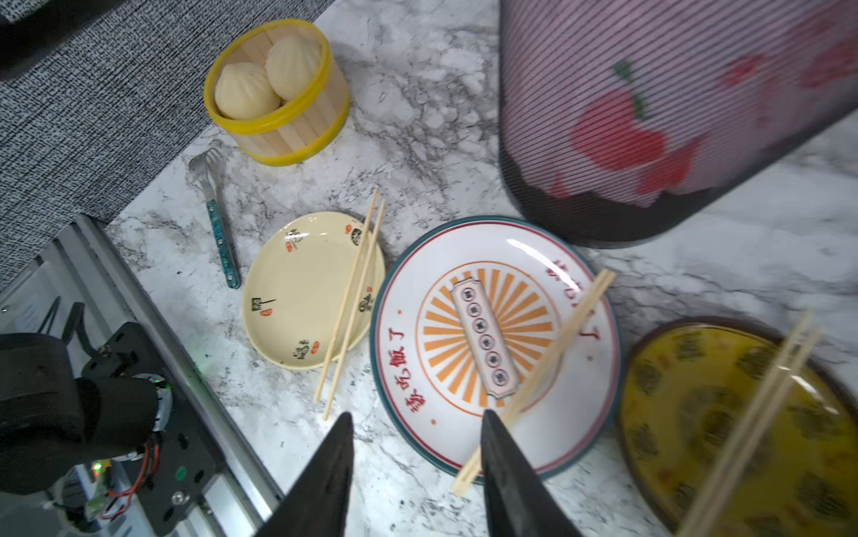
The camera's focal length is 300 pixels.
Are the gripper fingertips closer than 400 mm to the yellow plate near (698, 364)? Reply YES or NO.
YES
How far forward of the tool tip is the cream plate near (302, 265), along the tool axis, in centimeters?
22.6 cm
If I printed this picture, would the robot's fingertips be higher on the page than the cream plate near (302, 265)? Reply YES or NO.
NO
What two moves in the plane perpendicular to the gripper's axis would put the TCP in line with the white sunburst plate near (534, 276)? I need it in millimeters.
right 104 mm, down 46 mm
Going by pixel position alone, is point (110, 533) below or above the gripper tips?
below
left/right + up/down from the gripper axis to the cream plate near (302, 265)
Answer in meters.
left 0.129 m, down 0.062 m
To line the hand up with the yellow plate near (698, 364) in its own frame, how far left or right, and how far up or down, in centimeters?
right 21.5 cm, down 8.2 cm
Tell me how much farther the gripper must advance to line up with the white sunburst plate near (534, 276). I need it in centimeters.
17.7 cm
